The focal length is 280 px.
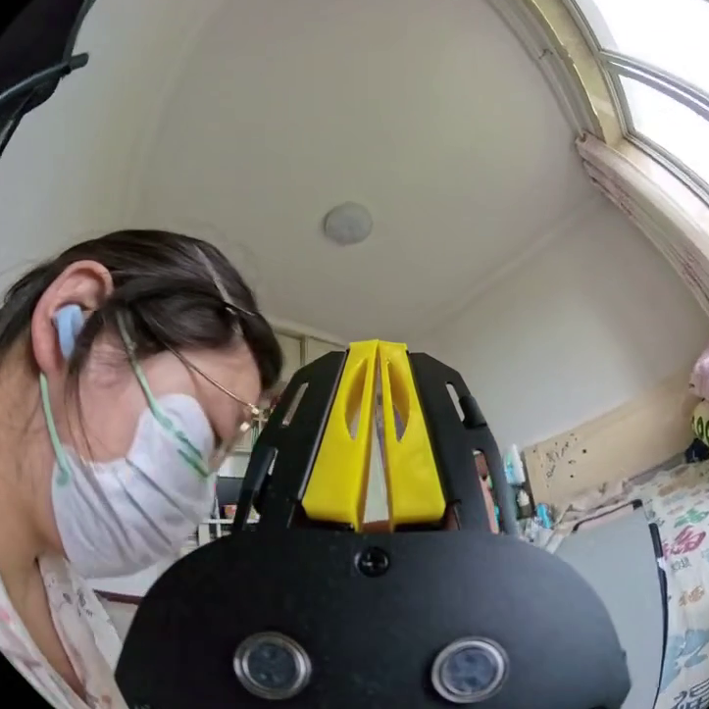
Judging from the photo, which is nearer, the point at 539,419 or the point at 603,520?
the point at 603,520

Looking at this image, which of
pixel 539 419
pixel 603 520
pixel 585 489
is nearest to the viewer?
pixel 603 520

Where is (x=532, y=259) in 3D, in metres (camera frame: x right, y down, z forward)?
(3.112, -1.675, 4.069)

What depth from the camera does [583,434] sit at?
2.86 m

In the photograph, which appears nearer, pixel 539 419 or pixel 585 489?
pixel 585 489

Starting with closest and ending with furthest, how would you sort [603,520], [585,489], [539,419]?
1. [603,520]
2. [585,489]
3. [539,419]

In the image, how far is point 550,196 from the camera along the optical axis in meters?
3.21

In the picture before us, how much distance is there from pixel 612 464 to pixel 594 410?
2.526 ft

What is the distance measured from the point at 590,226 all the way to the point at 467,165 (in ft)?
8.07

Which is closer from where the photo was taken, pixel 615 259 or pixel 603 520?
pixel 603 520

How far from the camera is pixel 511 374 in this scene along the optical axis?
4.00 meters

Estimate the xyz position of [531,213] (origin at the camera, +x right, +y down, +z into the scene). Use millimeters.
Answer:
(2775, -2245, 3484)

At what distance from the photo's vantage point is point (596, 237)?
3.10m

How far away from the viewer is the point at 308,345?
17.282 feet

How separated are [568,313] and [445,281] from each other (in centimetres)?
214.2

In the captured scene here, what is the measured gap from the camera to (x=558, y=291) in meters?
3.58

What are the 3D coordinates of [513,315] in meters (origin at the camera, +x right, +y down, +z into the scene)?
(2.695, -0.666, 4.210)

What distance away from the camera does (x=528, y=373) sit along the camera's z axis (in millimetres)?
3764

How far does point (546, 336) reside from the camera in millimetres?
3619

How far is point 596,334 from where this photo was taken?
296.1 cm

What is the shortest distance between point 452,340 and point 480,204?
2626 millimetres

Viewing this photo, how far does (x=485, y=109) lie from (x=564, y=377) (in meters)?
3.71

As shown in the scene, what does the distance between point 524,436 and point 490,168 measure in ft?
12.69
